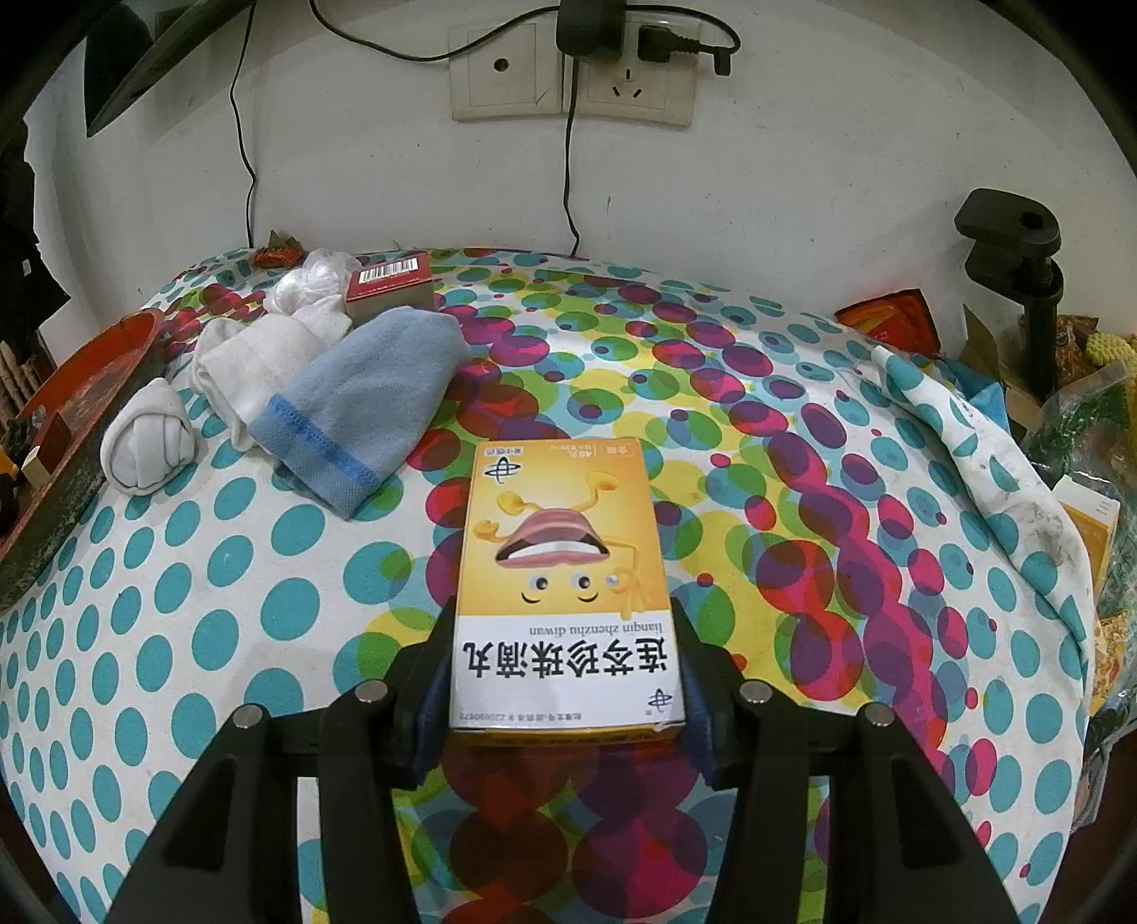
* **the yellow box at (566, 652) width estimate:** 5.1 cm
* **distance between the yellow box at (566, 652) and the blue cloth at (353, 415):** 11.8 cm
